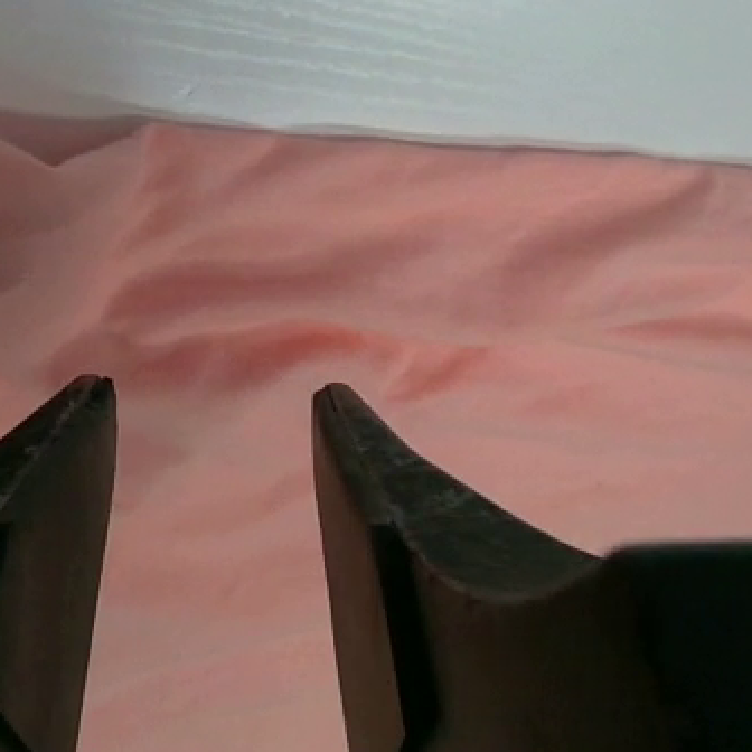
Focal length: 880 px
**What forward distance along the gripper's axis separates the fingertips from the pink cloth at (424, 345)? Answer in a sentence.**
The remaining forward travel before the fingers are even with the pink cloth at (424, 345) is 5.9 centimetres.

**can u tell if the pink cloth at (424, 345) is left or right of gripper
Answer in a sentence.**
Measured against the claw, the pink cloth at (424, 345) lies right.

